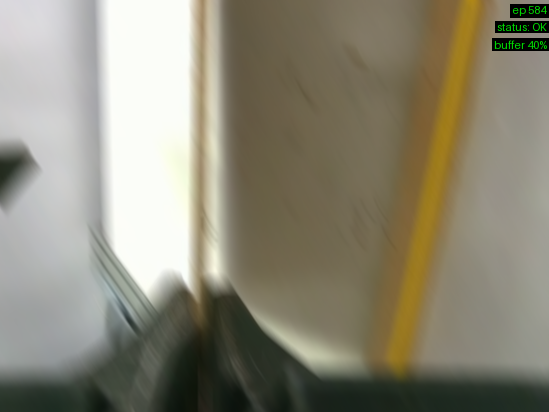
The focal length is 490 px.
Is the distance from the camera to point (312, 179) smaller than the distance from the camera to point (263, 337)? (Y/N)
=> N
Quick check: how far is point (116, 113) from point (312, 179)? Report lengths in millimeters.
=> Around 348mm.
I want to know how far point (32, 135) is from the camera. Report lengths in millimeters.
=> 596mm.
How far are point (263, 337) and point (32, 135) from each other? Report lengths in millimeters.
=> Approximately 601mm.
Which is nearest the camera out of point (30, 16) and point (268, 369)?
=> I'd say point (268, 369).
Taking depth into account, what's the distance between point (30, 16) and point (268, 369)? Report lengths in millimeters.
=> I get 593mm.
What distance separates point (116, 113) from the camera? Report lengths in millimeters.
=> Approximately 575mm.
